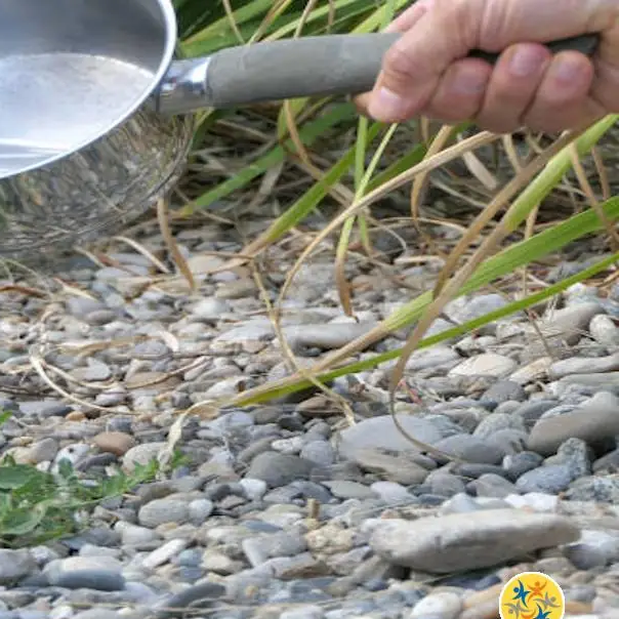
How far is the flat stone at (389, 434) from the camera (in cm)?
366.0
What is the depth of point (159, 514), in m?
3.586
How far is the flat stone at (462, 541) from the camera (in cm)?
346.9
